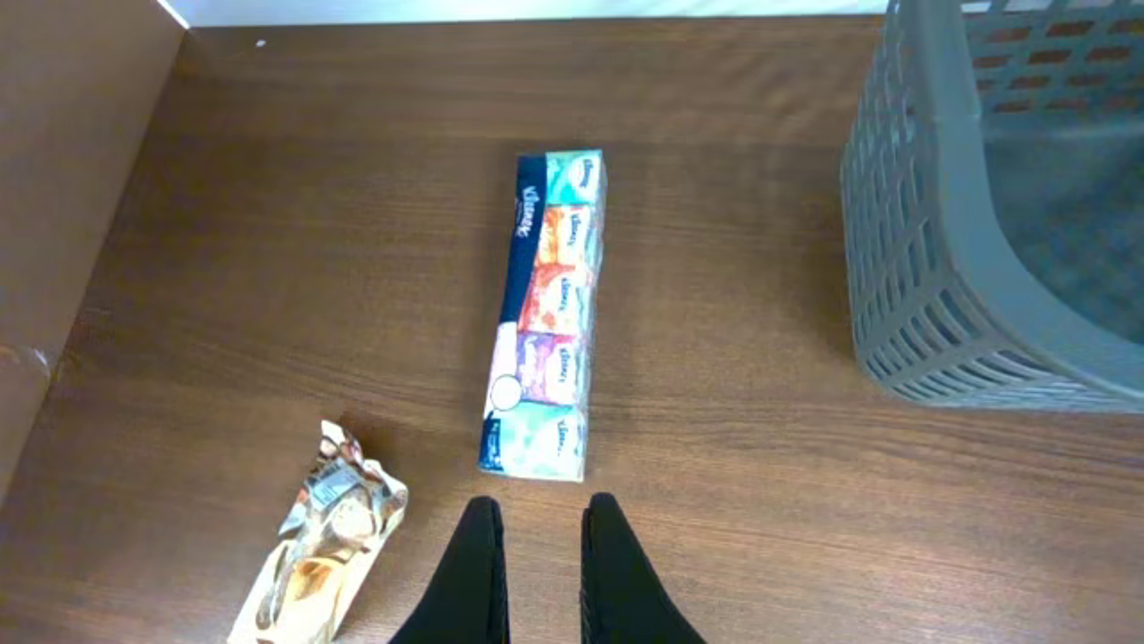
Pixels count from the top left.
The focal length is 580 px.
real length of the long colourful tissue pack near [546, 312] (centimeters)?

~26.6 cm

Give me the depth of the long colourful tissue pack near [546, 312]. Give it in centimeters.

~45.0 cm

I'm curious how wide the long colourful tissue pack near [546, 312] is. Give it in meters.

~0.071 m

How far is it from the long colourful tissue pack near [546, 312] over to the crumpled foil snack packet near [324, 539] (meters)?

~0.243 m

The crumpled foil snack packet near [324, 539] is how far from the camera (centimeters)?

~44.2 cm

